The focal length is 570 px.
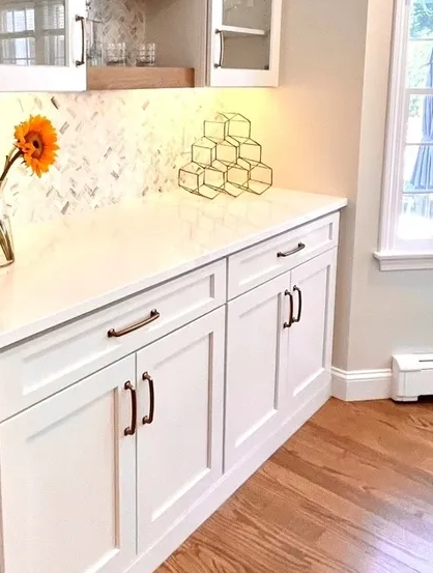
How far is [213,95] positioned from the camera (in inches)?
101

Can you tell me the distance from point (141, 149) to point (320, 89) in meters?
0.84

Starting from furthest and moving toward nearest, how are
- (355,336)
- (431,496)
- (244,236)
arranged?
1. (355,336)
2. (431,496)
3. (244,236)

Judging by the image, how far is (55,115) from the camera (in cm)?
186

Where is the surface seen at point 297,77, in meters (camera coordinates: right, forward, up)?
(0.36, 2.48, 0.94)

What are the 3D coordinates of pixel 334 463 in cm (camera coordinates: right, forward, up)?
(41, 235, -61)

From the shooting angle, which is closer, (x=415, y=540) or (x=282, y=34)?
(x=415, y=540)

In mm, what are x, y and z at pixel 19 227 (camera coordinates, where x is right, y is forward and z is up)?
(-657, 1837, 201)

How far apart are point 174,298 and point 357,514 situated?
1.02 m

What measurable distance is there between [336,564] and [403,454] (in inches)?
26.2

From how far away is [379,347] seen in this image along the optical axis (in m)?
2.74

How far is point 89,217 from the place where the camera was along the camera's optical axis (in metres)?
2.02

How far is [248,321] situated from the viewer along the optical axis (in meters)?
1.96

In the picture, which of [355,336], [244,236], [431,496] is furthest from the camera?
[355,336]

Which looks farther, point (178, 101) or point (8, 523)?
point (178, 101)

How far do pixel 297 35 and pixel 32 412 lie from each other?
195cm

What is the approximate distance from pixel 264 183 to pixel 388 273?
0.66 meters

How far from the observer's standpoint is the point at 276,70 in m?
2.47

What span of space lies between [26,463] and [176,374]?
1.69ft

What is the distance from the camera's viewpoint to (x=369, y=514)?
2.12 meters

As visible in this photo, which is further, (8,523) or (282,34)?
(282,34)

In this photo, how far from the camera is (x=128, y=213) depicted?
206 centimetres

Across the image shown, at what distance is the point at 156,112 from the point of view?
227 cm
